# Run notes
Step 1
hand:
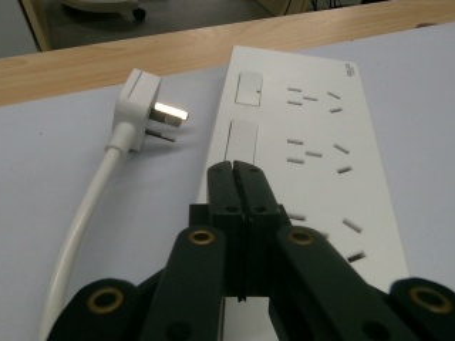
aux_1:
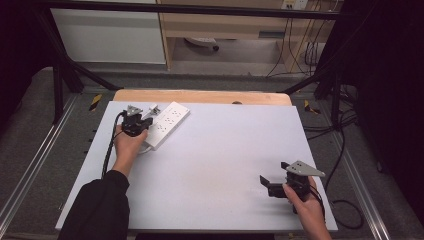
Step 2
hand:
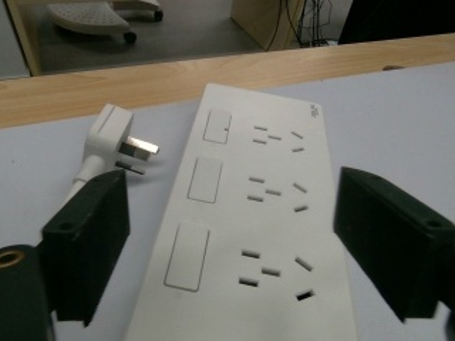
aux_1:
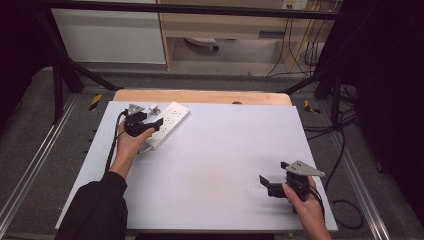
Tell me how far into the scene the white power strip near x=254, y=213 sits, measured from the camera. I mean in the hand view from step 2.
0.152m
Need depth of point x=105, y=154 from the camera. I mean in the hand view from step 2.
0.160m
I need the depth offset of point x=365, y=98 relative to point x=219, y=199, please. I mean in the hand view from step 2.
0.138m
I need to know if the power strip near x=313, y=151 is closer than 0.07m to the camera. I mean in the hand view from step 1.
no
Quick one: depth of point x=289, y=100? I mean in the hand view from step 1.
0.181m
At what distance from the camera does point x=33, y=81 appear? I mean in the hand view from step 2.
0.266m
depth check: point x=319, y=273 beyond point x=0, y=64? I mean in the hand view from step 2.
no
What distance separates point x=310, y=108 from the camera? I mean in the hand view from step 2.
0.222m
